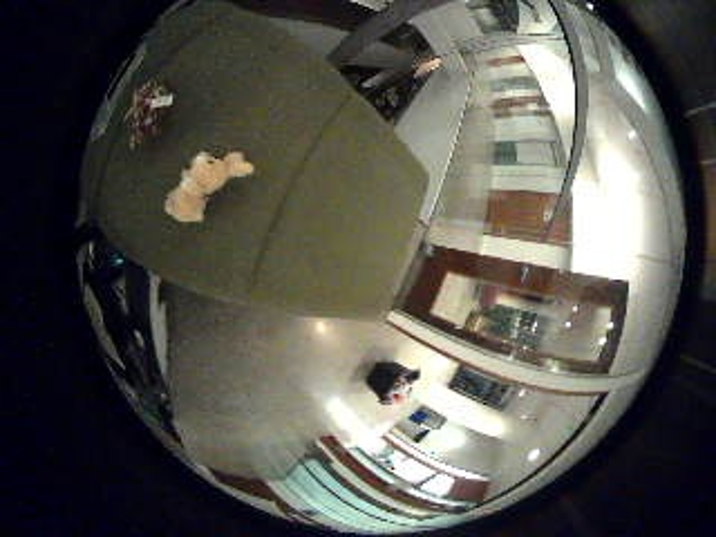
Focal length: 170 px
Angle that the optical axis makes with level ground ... 48°
